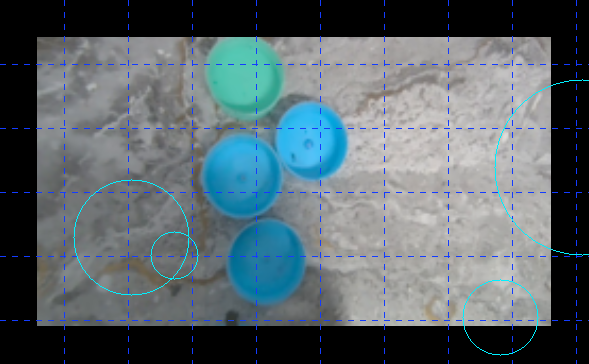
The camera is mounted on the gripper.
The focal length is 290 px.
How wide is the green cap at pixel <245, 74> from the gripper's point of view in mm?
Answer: 26 millimeters
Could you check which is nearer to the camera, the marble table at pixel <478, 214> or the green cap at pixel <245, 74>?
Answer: The green cap
